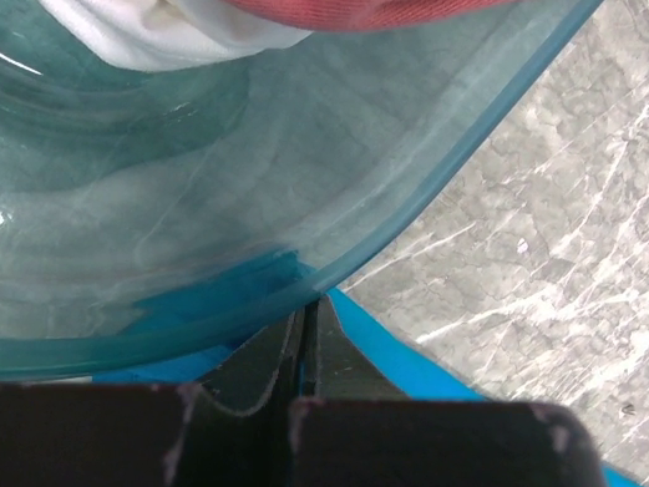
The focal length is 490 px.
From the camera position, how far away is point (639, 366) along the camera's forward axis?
306mm

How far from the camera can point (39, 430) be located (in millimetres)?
32

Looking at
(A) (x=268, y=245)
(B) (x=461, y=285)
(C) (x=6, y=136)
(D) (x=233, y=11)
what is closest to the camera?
(D) (x=233, y=11)

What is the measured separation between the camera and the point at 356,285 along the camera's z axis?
193 mm

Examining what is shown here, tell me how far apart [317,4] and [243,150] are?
0.253ft

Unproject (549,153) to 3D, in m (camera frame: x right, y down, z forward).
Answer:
(0.100, -0.040, 0.213)

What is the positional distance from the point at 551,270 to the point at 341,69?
0.493 ft

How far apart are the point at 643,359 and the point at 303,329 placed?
0.286m

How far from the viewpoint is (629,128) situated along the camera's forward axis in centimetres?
23.0

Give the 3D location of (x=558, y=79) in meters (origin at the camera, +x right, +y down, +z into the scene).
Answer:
(0.098, -0.069, 0.202)

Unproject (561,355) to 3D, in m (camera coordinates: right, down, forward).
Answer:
(0.131, 0.062, 0.266)

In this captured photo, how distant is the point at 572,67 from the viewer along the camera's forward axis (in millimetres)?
203

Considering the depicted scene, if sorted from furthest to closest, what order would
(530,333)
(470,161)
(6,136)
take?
(530,333), (470,161), (6,136)

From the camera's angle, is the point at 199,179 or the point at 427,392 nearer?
the point at 199,179

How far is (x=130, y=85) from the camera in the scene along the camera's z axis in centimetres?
13.7

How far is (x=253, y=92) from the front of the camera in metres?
0.152

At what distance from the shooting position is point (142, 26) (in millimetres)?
110

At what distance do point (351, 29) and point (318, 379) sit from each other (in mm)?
63

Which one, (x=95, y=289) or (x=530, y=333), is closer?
(x=95, y=289)

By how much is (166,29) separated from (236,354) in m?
0.075

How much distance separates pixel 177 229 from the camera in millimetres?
157

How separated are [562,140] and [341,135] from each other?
0.110 m
